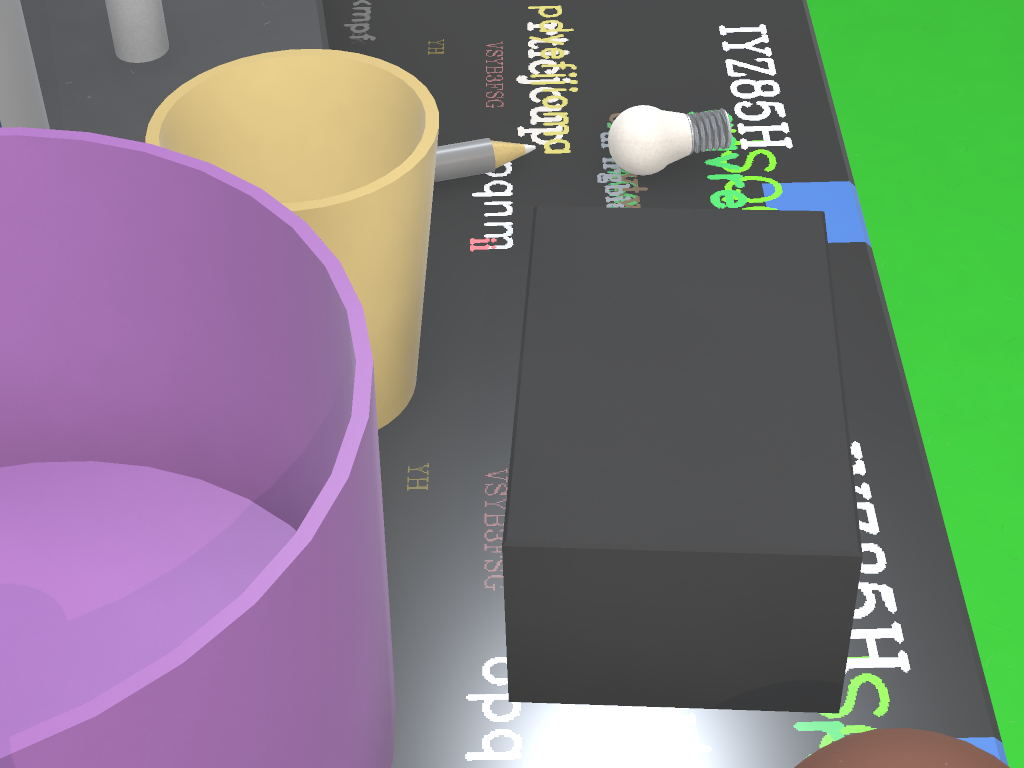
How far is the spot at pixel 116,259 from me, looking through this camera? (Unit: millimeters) 388
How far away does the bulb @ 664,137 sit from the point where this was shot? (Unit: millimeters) 507
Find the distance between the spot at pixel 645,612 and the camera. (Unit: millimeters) 355
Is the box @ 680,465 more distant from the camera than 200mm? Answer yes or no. Yes
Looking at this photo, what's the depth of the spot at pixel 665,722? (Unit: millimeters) 372
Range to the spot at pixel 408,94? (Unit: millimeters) 417
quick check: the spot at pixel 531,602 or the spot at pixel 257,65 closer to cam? spot at pixel 531,602
